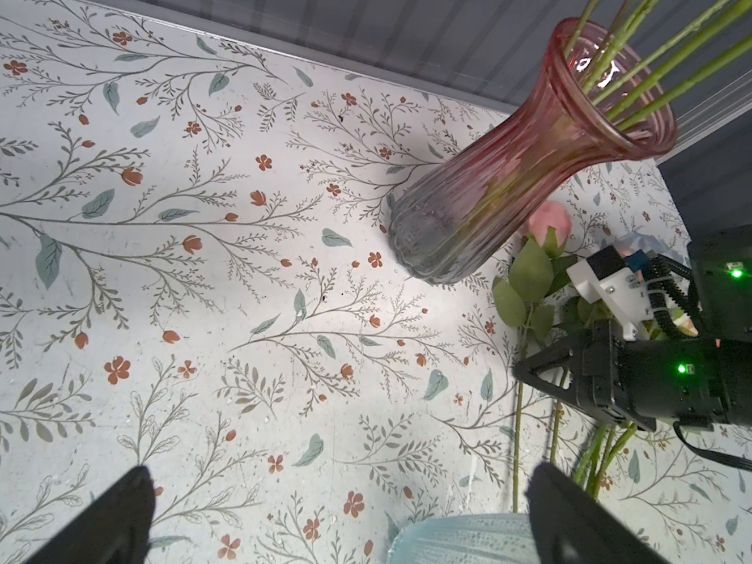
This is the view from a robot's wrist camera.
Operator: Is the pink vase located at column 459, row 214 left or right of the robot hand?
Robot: right
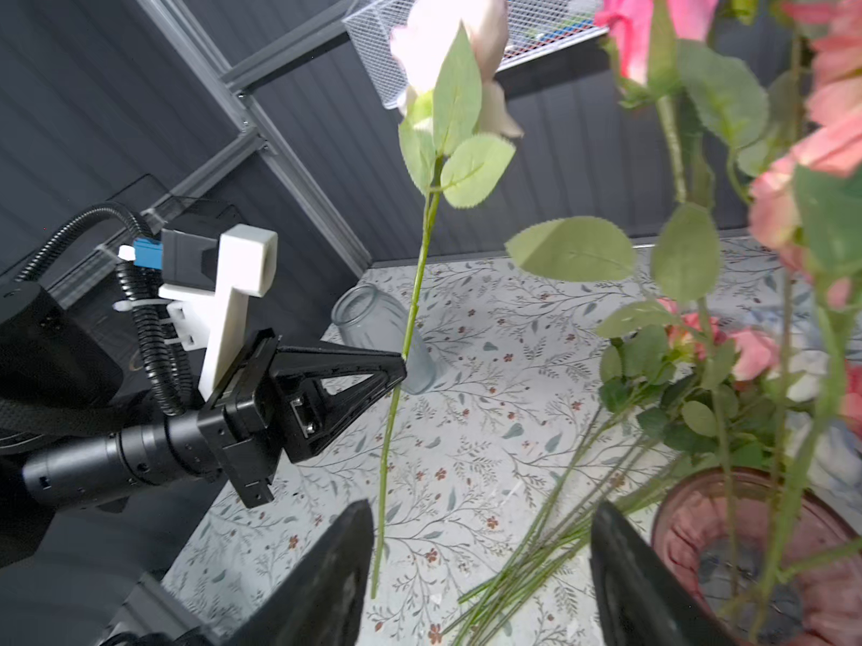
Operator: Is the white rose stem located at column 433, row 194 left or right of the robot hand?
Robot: left
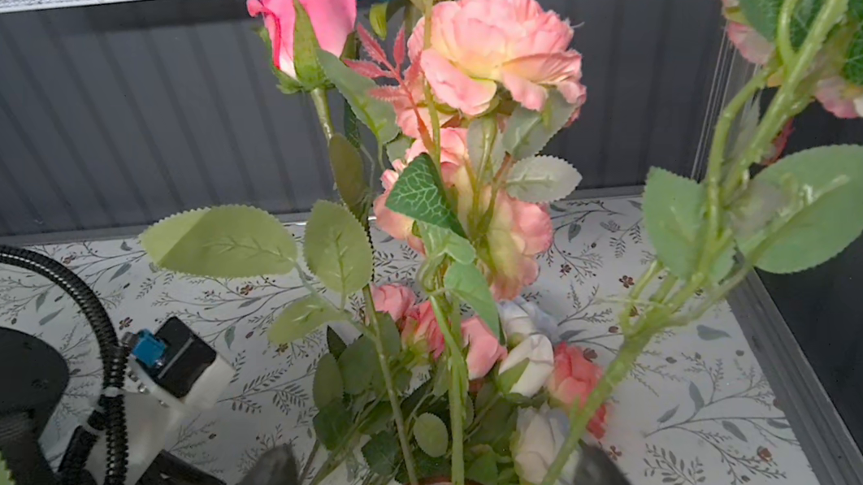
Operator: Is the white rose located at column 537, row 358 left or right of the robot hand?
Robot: right
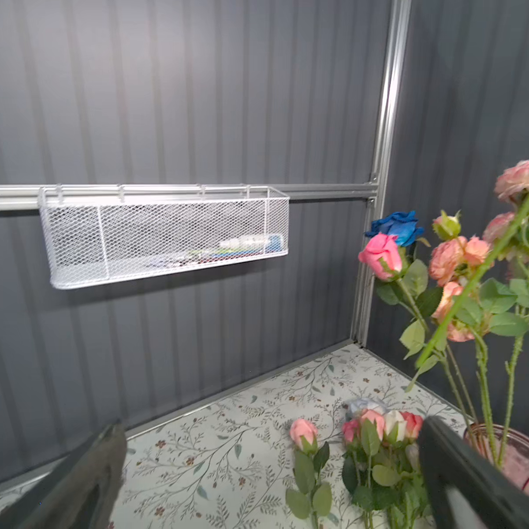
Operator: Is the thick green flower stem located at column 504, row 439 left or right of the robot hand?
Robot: right
